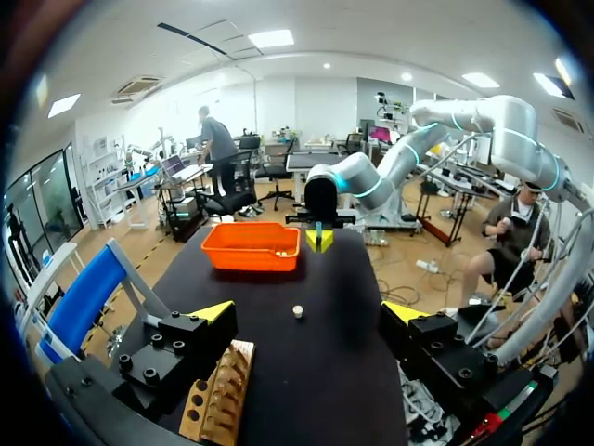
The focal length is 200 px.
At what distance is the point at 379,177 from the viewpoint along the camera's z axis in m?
0.50

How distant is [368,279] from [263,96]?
17.105ft

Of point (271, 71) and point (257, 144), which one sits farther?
point (271, 71)

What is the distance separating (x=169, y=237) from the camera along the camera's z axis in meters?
2.13

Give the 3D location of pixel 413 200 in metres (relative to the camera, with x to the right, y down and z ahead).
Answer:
(1.855, -0.568, 3.057)

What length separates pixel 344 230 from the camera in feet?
2.53

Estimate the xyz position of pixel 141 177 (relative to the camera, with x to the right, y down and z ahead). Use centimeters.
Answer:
(-268.2, -90.5, 226.0)

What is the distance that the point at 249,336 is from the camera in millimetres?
385

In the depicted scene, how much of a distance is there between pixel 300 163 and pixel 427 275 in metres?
1.60

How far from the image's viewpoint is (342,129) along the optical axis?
179.01 inches

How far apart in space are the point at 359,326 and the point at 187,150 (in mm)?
6227

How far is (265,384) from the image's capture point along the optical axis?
0.29 m

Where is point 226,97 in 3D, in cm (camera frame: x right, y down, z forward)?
(-213.1, -361.1, 401.7)

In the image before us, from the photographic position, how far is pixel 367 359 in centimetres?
33.5

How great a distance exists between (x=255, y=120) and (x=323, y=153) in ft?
10.55

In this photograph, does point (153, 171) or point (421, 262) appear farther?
point (153, 171)

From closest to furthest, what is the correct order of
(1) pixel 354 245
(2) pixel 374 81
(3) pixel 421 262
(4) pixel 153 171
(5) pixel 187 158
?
(1) pixel 354 245 → (3) pixel 421 262 → (4) pixel 153 171 → (2) pixel 374 81 → (5) pixel 187 158

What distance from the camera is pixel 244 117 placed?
4340 millimetres

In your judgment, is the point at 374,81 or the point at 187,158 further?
the point at 187,158

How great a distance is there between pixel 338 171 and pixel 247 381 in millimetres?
539

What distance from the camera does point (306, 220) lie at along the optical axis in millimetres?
412

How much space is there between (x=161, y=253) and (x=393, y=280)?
8.114ft

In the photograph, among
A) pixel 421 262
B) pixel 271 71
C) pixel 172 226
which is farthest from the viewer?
pixel 271 71
